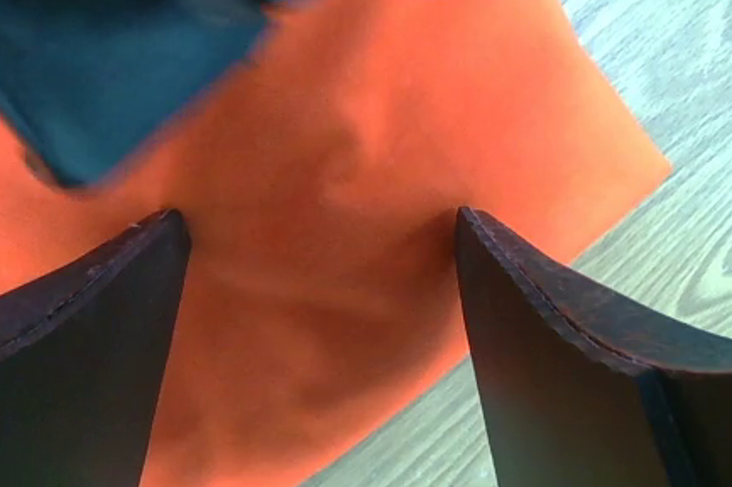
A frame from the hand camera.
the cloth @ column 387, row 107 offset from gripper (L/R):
16 millimetres right
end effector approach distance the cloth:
25 millimetres
